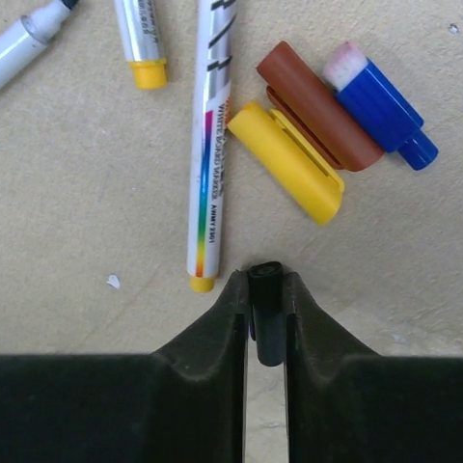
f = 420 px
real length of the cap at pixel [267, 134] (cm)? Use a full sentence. The estimate for the length of the cap at pixel [267, 134] is 4 cm.
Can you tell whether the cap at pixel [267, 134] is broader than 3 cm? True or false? False.
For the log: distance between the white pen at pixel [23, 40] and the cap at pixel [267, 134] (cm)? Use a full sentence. A straight line from the white pen at pixel [23, 40] to the cap at pixel [267, 134] would be 7 cm long.
